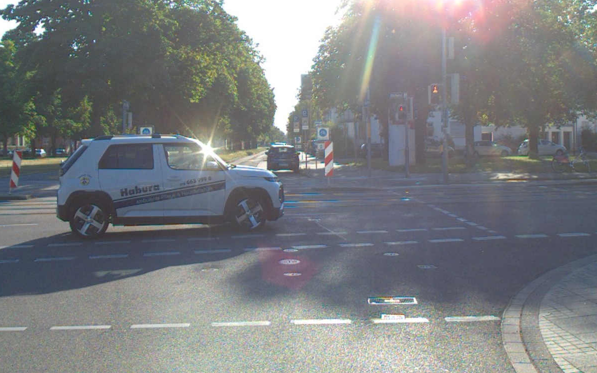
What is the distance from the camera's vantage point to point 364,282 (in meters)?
9.03

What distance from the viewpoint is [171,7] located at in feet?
154

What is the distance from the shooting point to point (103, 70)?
35.6 meters

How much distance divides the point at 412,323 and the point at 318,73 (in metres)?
49.1

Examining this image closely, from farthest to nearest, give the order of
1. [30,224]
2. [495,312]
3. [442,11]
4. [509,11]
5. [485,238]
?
[509,11]
[442,11]
[30,224]
[485,238]
[495,312]

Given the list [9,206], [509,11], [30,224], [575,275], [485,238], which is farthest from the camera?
[509,11]

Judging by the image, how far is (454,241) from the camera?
12.0 m

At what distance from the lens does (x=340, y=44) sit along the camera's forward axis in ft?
156

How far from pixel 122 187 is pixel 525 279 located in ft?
22.5

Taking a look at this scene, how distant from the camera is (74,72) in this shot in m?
36.4

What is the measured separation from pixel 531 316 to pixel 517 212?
8.72 m

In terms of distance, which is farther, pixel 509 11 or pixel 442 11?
pixel 509 11

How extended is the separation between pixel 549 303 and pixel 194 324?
337cm

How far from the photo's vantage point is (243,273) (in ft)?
32.0

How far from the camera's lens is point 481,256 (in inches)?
418

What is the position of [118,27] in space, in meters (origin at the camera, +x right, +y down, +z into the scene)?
(-8.32, -7.01, 37.47)

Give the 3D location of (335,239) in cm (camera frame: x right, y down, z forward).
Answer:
(57, 77, 1254)

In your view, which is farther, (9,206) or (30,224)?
(9,206)

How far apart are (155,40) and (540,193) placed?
25.9m

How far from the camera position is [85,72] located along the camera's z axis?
35256 mm

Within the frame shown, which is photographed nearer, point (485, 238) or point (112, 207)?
point (485, 238)

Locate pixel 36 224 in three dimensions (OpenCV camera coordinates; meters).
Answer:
(-4.92, 0.67, 15.40)

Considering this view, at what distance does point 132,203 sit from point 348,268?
4.73 meters
